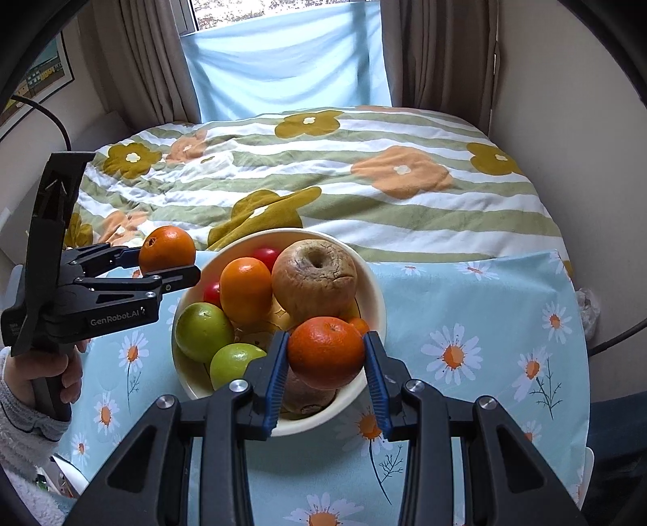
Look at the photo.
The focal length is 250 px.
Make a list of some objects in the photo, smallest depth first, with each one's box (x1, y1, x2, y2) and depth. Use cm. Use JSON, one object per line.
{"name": "brown wrinkled apple", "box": [282, 368, 336, 416], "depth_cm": 16.2}
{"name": "green lime", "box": [209, 343, 266, 390], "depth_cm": 16.4}
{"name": "brown wrinkled apple", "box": [272, 240, 357, 322], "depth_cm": 18.1}
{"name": "green lime", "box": [175, 302, 234, 363], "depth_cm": 18.4}
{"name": "cream bowl", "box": [172, 228, 386, 436], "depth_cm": 18.8}
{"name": "red tomato", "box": [203, 282, 222, 308], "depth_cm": 22.9}
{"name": "red tomato", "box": [252, 248, 280, 272], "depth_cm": 24.9}
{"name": "striped floral bedding", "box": [65, 106, 567, 262], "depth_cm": 58.8}

